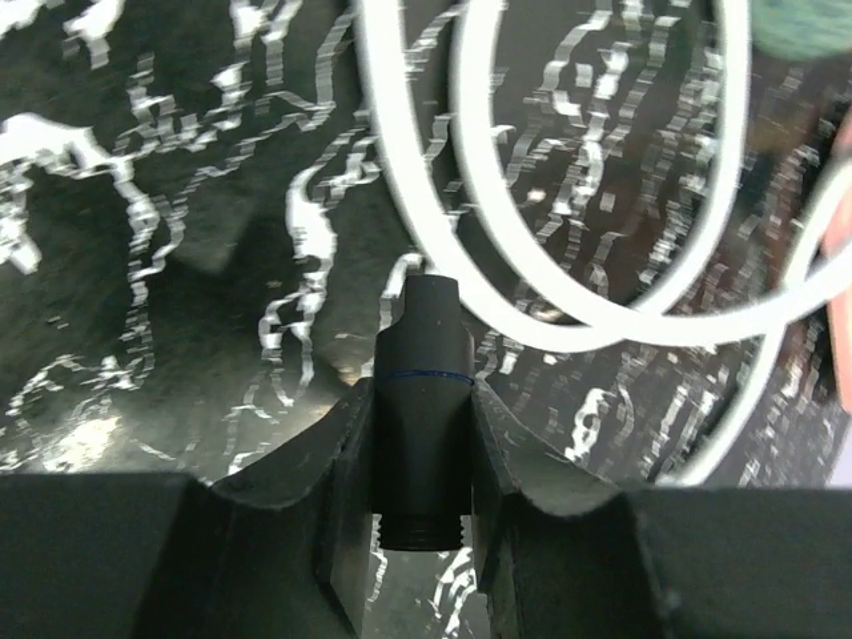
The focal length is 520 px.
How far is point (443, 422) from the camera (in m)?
0.121
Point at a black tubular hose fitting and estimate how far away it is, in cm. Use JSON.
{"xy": [424, 353], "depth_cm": 12.3}
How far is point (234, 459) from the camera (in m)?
0.192
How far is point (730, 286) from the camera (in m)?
0.407
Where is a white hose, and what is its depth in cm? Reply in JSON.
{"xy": [614, 322], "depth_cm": 24.4}
